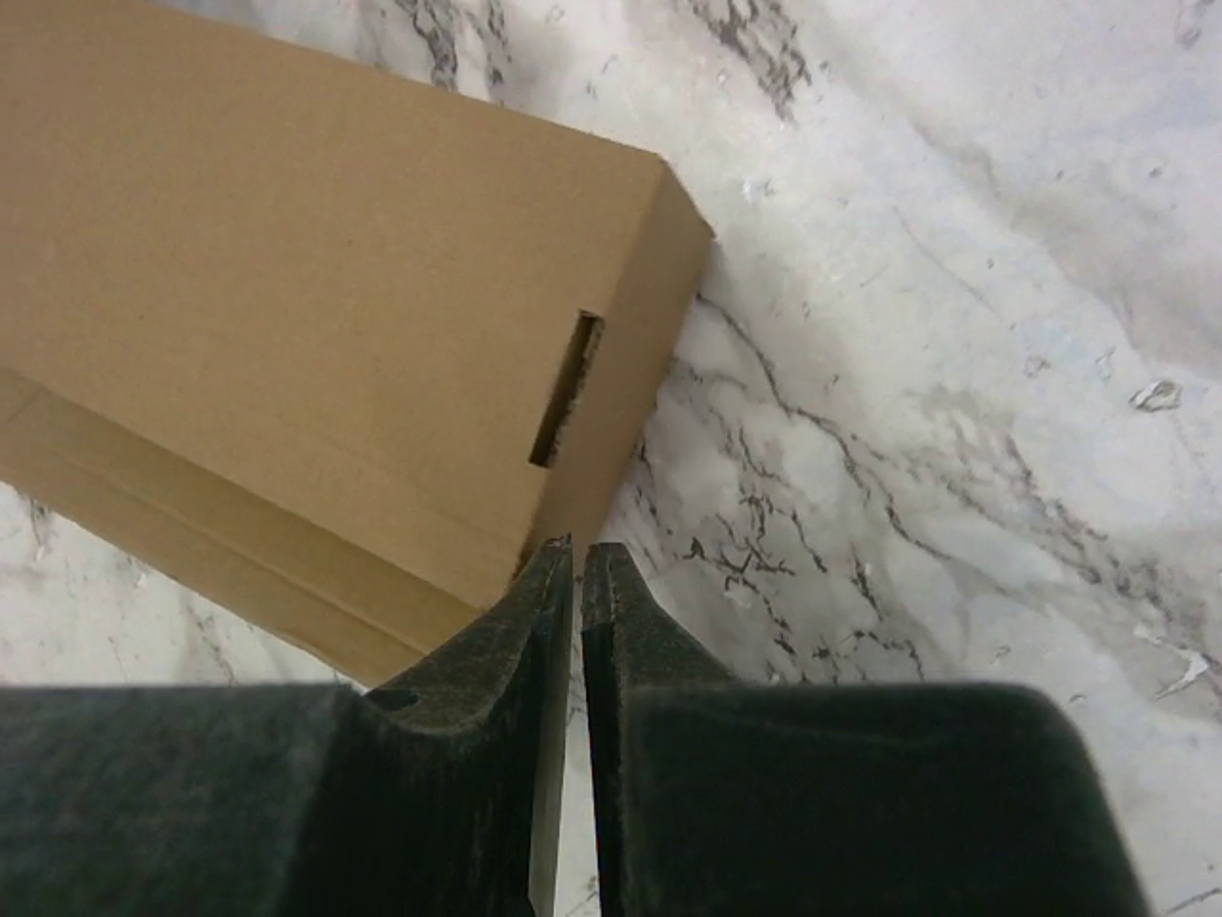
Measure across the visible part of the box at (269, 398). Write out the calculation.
Real size ≈ 12.8 cm
Edges: (209, 596), (371, 70)
Apparent size = sqrt((371 - 209)^2 + (596 - 70)^2) = 550 px
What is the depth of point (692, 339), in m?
0.18
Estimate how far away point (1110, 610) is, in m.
0.16
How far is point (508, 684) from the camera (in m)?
0.08
